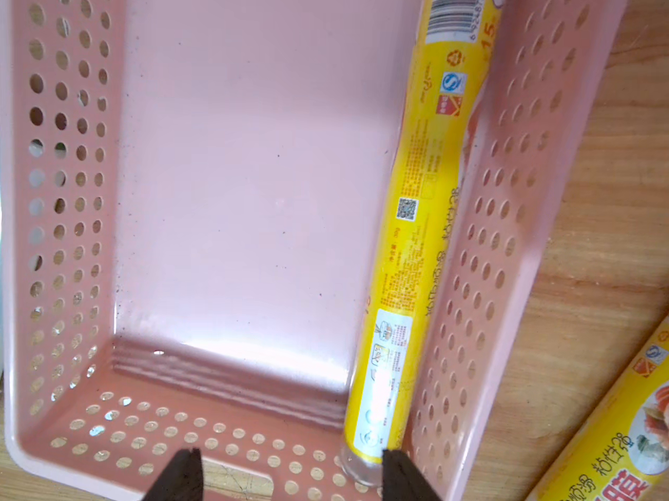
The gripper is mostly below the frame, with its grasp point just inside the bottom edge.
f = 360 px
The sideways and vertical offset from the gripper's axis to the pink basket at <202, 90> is 6.7 cm to the left and 8.4 cm up.
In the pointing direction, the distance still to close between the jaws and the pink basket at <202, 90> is 19.5 cm.
